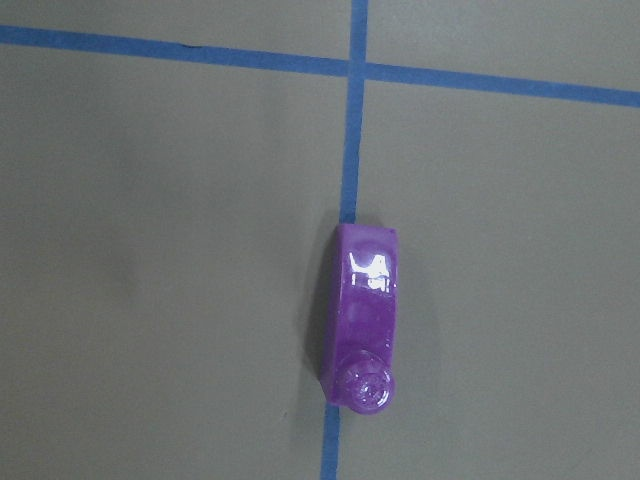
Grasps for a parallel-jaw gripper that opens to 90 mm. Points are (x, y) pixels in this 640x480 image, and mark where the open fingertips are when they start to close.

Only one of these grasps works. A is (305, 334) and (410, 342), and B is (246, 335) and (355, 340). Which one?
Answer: A

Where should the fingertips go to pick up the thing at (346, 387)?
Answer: [[311, 306], [407, 314]]

